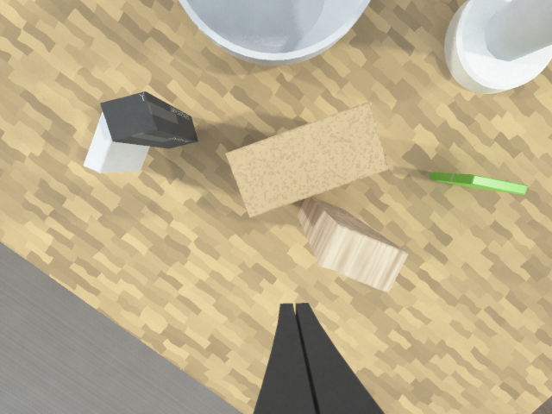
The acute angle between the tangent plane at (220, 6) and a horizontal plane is 46 deg.
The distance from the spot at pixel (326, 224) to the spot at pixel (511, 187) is 17 cm.
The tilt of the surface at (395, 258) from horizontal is 0 deg.
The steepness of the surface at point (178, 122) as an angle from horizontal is 90 deg.
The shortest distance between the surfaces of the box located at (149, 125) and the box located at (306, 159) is 5 cm.
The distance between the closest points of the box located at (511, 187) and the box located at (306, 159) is 9 cm.
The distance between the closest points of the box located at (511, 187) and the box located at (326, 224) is 9 cm.
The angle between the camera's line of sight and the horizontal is 81 deg.
